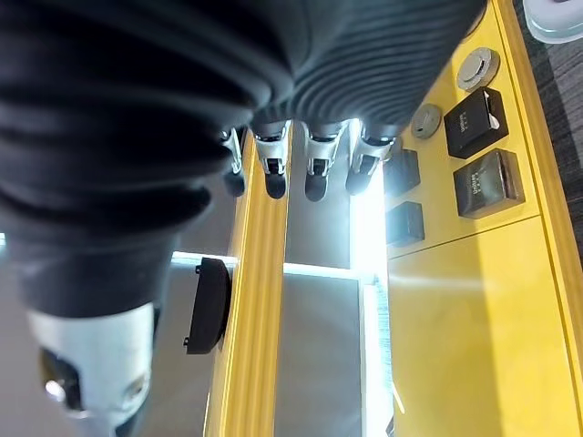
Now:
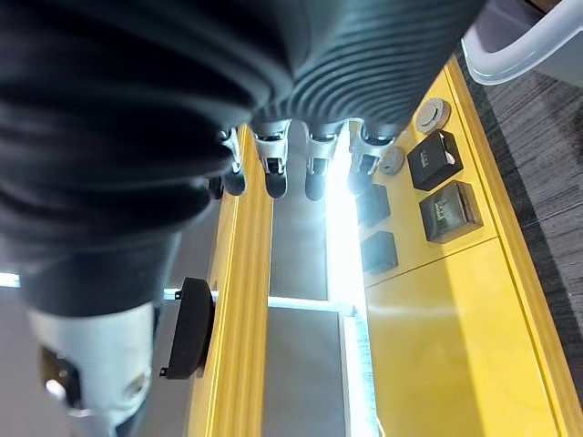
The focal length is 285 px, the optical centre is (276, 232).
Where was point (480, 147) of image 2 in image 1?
[531, 110]
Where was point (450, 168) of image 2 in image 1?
[493, 134]
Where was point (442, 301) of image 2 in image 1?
[469, 278]
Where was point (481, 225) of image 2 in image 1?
[522, 201]
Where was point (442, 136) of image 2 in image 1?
[487, 94]
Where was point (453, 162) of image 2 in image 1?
[497, 127]
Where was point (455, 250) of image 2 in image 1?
[490, 227]
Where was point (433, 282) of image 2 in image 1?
[461, 259]
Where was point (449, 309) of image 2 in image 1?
[476, 287]
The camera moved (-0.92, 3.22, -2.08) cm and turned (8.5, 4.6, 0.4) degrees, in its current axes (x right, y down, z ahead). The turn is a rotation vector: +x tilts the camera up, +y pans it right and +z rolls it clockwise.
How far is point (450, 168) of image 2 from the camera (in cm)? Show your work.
Same point in image 1: (493, 134)
Lens distortion: small
Without the rotation = (493, 134) rotated by (-8.5, -4.6, -0.4) degrees = (451, 182)
Disparity in y = 182 − 168 = 14 px
Pixels from centre = 182 − 232 = -50 px
Depth = (focal length × move down − pixels from centre × move ahead) ÷ disparity = (285 × 3.22 − (-50) × (-2.08)) ÷ 14 = (917.7 − 104) ÷ 14 = 813.7 ÷ 14 = 58.1 cm
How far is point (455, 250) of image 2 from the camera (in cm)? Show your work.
Same point in image 1: (490, 227)
Lens distortion: small
Without the rotation = (490, 227) rotated by (-8.5, -4.6, -0.4) degrees = (458, 267)
Disparity in y = 267 − 250 = 17 px
Pixels from centre = 267 − 232 = 35 px
Depth = (focal length × move down − pixels from centre × move ahead) ÷ disparity = (285 × 3.22 − 35 × (-2.08)) ÷ 17 = (917.7 − (-72.8)) ÷ 17 = 990.5 ÷ 17 = 58.3 cm
